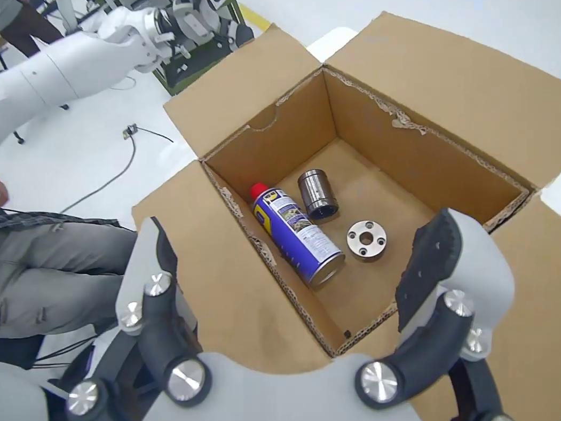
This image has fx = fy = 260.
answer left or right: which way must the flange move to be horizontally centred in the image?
left
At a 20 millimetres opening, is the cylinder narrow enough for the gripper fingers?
no
